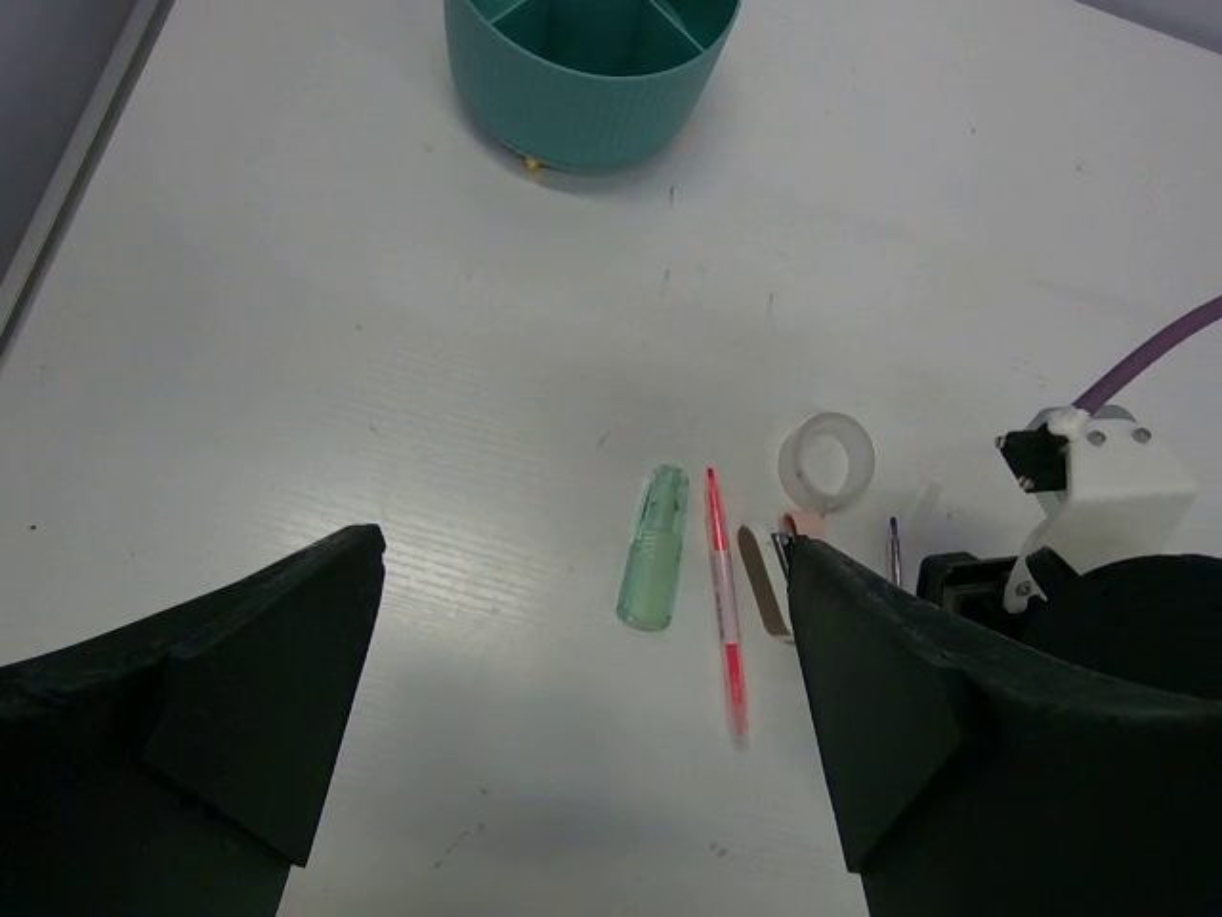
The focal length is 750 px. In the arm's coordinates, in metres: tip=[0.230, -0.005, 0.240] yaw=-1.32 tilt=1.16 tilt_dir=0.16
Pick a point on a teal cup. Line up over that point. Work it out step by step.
Teal cup: at (583, 85)
Spot straight below the gripper: (504, 620)
Offset right in the image ≈ 0.018 m
Offset up in the image ≈ 0.239 m
Image right, in the arm's axes = (cos(yaw), sin(yaw)) = (cos(-1.32), sin(-1.32)) = (0.248, -0.969)
Image up, in the arm's axes = (-sin(yaw), cos(yaw)) = (0.969, 0.248)
Move = offset right * image right + offset up * image up = 0.018 * (0.248, -0.969) + 0.239 * (0.969, 0.248) = (0.236, 0.042) m
Goal = tip + move = (0.230, -0.005) + (0.236, 0.042) = (0.466, 0.037) m
Distance to move = sqrt(0.236^2 + 0.042^2) = 0.240 m
Lined up to begin with (within 0.02 m)? 0.240 >= 0.02, so no
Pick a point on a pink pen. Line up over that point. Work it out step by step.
Pink pen: at (718, 545)
Spot straight below the gripper: (504, 620)
Offset right in the image ≈ 0.110 m
Offset up in the image ≈ 0.041 m
Image right, in the arm's axes = (cos(yaw), sin(yaw)) = (cos(-1.32), sin(-1.32)) = (0.248, -0.969)
Image up, in the arm's axes = (-sin(yaw), cos(yaw)) = (0.969, 0.248)
Move = offset right * image right + offset up * image up = 0.110 * (0.248, -0.969) + 0.041 * (0.969, 0.248) = (0.067, -0.096) m
Goal = tip + move = (0.230, -0.005) + (0.067, -0.096) = (0.297, -0.101) m
Distance to move = sqrt(0.067^2 + (-0.096)^2) = 0.117 m
Lined up to begin with (within 0.02 m)? 0.117 >= 0.02, so no
